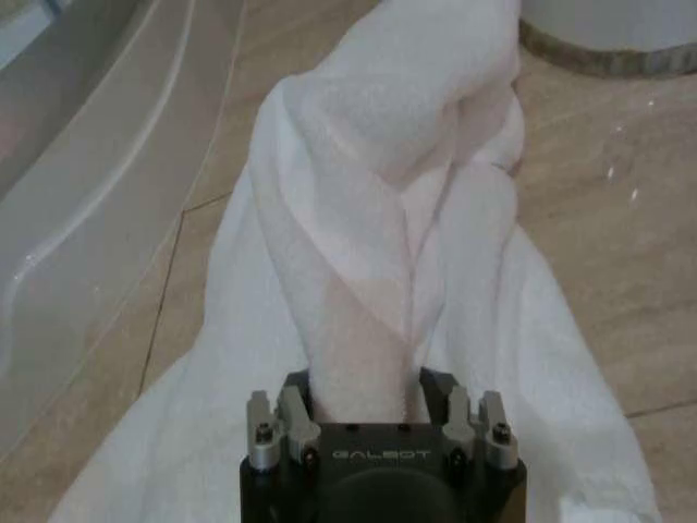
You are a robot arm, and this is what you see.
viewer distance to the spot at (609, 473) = 18.2cm.
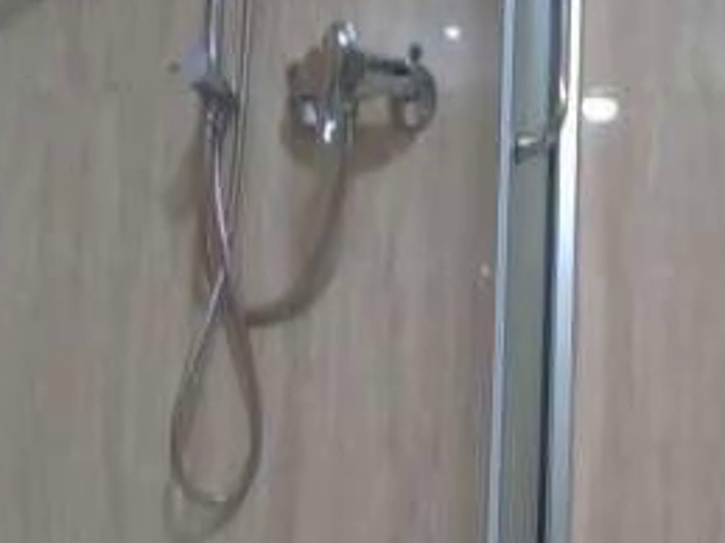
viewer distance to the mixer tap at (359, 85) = 121.7cm.
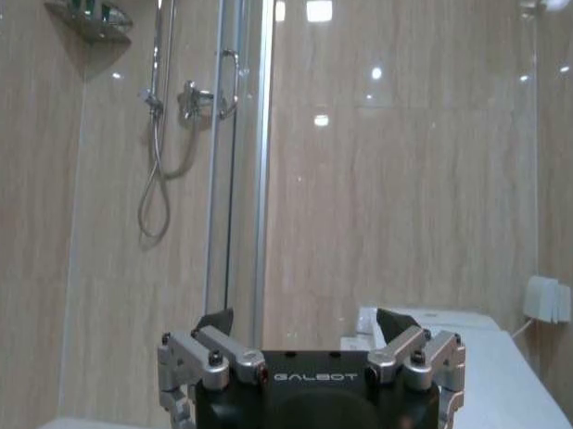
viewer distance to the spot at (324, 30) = 128.2cm.
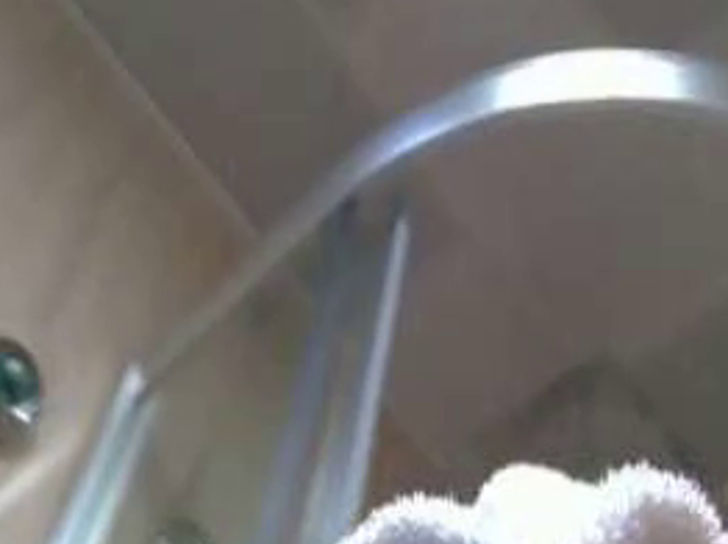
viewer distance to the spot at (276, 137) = 135.5cm.
